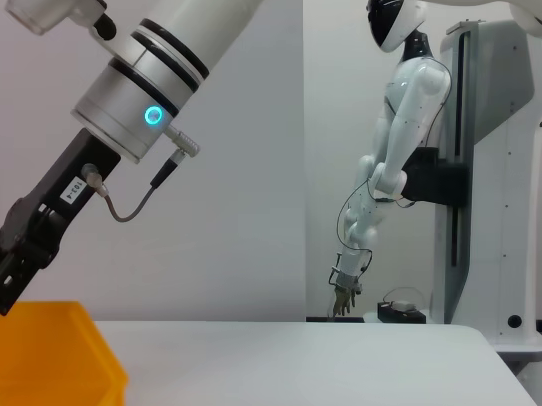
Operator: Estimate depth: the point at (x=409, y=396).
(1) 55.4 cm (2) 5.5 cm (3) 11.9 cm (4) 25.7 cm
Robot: 1
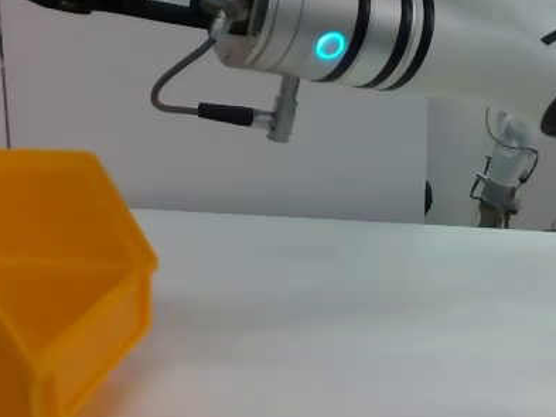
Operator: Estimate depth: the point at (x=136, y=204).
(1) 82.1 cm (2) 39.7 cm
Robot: 1
